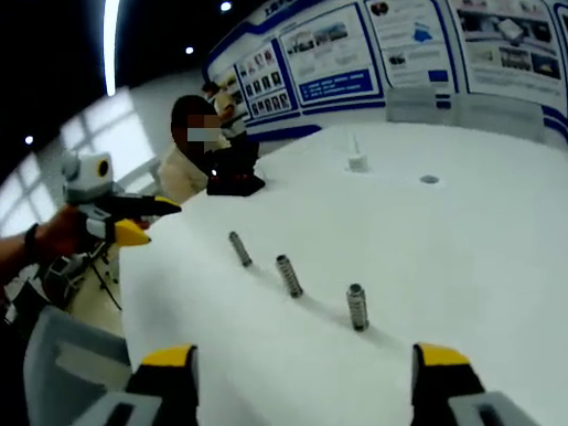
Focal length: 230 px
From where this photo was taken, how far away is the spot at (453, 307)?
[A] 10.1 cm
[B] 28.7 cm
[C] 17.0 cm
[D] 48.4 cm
C

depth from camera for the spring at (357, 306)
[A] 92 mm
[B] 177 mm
B

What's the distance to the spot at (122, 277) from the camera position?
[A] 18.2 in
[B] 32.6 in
A

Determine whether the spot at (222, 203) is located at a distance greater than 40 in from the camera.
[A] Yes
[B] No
B

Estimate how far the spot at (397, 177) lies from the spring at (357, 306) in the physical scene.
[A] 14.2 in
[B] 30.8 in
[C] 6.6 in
A

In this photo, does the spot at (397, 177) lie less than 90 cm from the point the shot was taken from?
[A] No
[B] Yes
B

